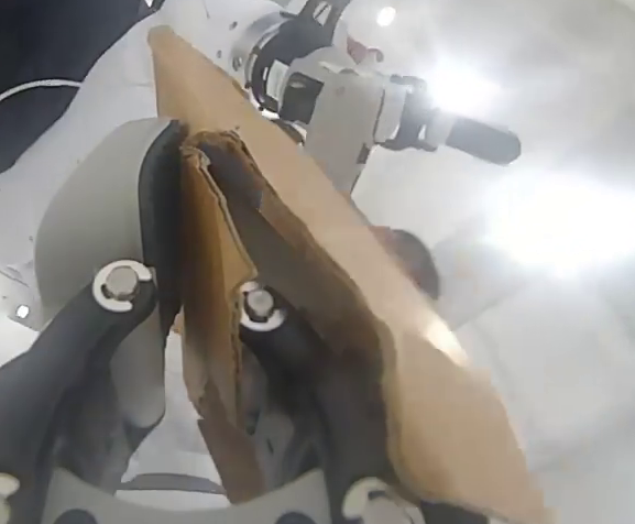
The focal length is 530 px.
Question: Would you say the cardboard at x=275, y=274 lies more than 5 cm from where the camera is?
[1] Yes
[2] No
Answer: 1

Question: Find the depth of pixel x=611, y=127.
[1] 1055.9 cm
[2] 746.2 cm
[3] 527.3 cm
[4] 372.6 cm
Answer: 3

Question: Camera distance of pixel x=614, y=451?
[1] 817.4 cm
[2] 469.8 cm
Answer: 2

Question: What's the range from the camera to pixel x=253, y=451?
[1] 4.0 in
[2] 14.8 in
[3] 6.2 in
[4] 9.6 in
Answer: 1

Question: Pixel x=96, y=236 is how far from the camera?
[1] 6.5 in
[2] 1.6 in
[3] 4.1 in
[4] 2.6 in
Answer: 3

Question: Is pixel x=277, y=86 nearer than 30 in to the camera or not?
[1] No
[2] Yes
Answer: 2

